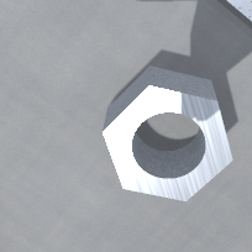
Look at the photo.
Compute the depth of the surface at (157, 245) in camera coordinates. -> 0.178 m
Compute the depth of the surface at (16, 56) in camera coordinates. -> 0.153 m
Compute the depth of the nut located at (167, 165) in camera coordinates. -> 0.155 m
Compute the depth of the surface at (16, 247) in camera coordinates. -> 0.181 m
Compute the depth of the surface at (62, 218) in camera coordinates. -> 0.175 m
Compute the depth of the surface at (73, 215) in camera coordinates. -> 0.175 m
